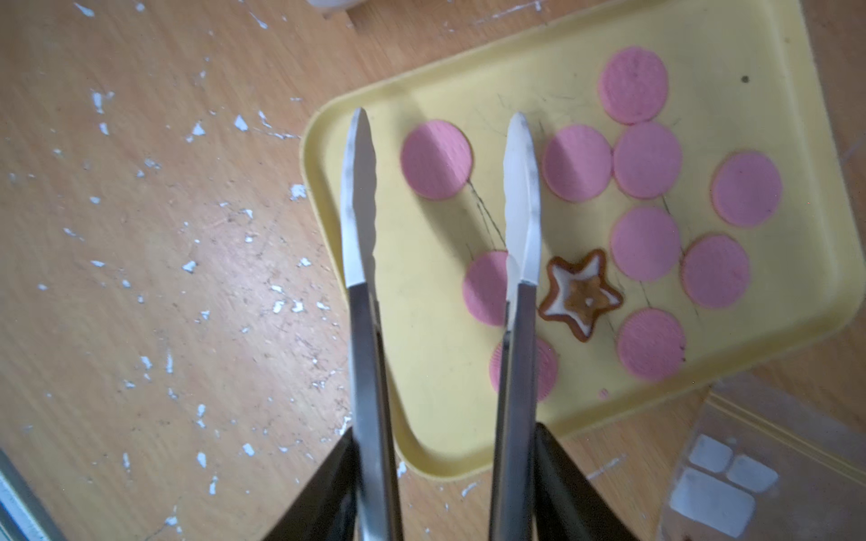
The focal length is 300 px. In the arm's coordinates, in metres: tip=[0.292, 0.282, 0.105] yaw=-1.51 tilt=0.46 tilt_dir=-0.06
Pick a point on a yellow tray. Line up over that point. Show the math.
Yellow tray: pixel (422, 365)
Where the gripper would land: (431, 353)
Gap right in the image: about -0.005 m
Gap up in the image: about -0.007 m
Image right, in the arm's axes = (cos(yaw), sin(yaw)) = (cos(-1.51), sin(-1.51)) = (0.061, -0.998)
Image up, in the arm's axes = (-sin(yaw), cos(yaw)) = (0.998, 0.061)
Move = gap right * image right + gap up * image up = -0.005 * (0.061, -0.998) + (-0.007) * (0.998, 0.061) = (-0.007, 0.005) m
New position = tip + move = (0.292, 0.282) + (-0.007, 0.005) = (0.285, 0.287) m
Distance to move = sqrt((-0.007)^2 + 0.005^2) = 0.009 m
Lined up before moving (within 0.02 m)? 0.009 < 0.02, so yes
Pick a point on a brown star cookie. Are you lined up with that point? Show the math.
Brown star cookie: pixel (582, 293)
Where the gripper would land: (431, 353)
Gap right in the image: about 0.086 m
Gap up in the image: about 0.037 m
Image right, in the arm's axes = (cos(yaw), sin(yaw)) = (cos(-1.51), sin(-1.51)) = (0.061, -0.998)
Image up, in the arm's axes = (-sin(yaw), cos(yaw)) = (0.998, 0.061)
Move = gap right * image right + gap up * image up = 0.086 * (0.061, -0.998) + 0.037 * (0.998, 0.061) = (0.042, -0.084) m
New position = tip + move = (0.292, 0.282) + (0.042, -0.084) = (0.334, 0.198) m
Distance to move = sqrt(0.042^2 + (-0.084)^2) = 0.094 m
Lined up (within 0.02 m)? 0.094 >= 0.02, so no
